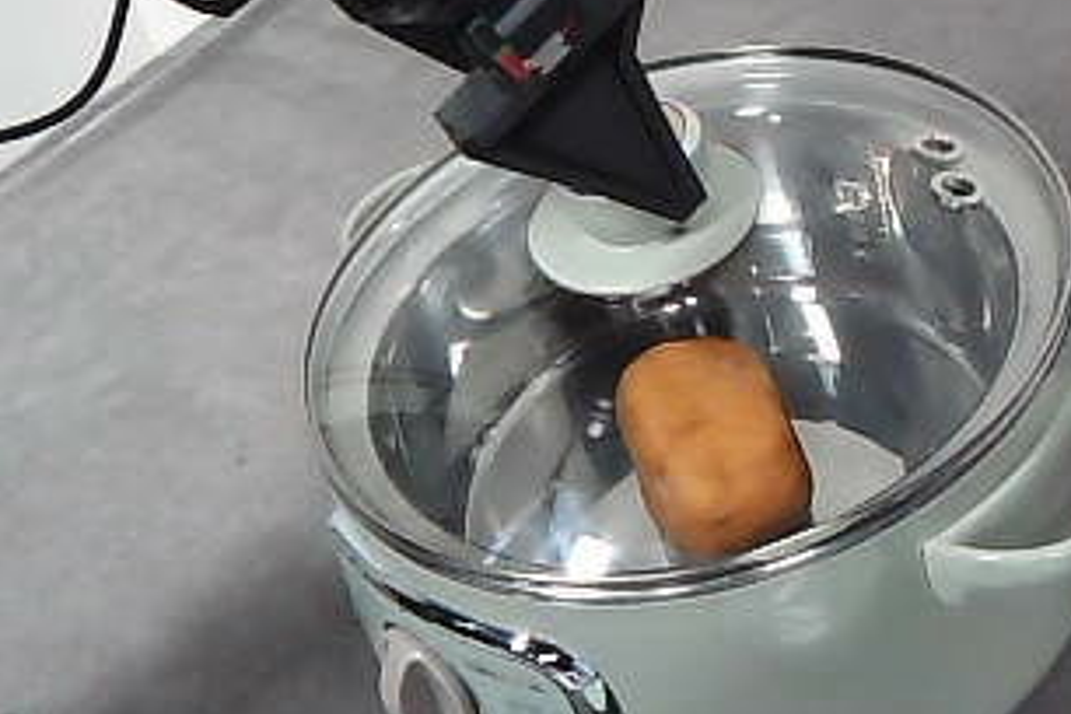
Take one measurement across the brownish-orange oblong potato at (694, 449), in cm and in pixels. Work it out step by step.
Actual span: about 5.1 cm
Edges: (637, 469), (790, 416)
Apparent span = sqrt((790 - 637)^2 + (469 - 416)^2) = 162 px
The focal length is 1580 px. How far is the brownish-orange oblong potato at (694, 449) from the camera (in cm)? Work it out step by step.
Depth = focal length * actual span / apparent span = 1580 * 5.1 / 162 = 49.7 cm
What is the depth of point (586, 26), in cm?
41.5
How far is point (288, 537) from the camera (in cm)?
65.0
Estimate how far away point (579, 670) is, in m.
0.430
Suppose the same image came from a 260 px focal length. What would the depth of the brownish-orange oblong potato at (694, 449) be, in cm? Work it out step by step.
Depth = focal length * actual span / apparent span = 260 * 5.1 / 162 = 8.2 cm
